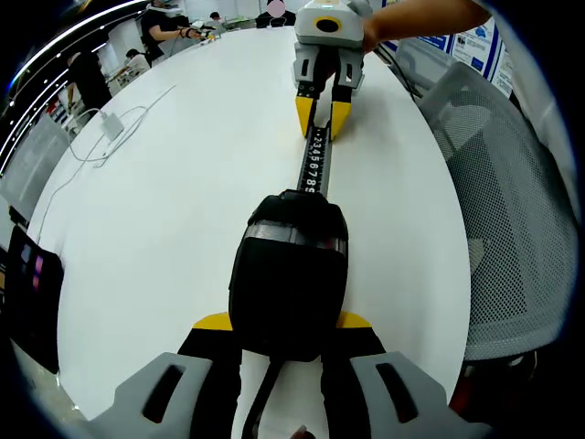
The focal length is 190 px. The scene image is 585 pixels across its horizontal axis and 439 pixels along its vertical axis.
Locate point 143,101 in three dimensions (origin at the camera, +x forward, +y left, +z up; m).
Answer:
(0.356, 0.413, 0.346)

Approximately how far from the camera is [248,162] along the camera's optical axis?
0.20m

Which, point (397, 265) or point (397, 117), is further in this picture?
point (397, 117)

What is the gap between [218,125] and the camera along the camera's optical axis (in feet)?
0.80

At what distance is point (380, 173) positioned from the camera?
19.4 centimetres

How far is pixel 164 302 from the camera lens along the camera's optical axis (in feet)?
0.46

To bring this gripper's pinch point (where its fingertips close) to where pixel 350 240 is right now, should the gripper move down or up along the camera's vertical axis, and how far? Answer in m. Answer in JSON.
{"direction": "up", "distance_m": 0.043}

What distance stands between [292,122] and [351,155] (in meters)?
0.09

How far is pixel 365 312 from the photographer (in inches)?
5.35

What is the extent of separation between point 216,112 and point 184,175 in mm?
134

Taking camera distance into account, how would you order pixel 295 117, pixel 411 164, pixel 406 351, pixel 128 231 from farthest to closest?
pixel 295 117 → pixel 411 164 → pixel 128 231 → pixel 406 351

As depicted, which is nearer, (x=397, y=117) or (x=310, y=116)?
(x=310, y=116)

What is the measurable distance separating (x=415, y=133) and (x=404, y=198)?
14.4 centimetres

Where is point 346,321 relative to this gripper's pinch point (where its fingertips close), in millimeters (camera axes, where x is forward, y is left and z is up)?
(-28, -28, 7)

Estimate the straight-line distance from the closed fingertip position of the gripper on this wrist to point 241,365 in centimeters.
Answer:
6.4

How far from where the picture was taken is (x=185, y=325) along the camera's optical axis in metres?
0.13

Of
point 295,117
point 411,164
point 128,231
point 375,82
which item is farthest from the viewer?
point 375,82

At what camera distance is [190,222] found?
174 millimetres

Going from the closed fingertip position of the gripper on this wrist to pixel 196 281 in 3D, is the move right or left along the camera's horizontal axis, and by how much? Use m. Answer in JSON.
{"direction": "left", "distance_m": 0.082}

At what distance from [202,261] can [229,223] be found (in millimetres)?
43

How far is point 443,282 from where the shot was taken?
5.49 inches

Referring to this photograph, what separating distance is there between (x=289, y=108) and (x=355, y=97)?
12.8cm

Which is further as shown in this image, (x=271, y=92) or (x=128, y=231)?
(x=271, y=92)

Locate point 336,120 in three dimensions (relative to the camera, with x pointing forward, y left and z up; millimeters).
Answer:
(192, -57, 115)

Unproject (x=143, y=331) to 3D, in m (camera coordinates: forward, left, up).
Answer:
(0.125, 0.137, -0.105)

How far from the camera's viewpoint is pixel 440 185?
18.8cm

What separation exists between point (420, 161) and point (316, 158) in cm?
15.0
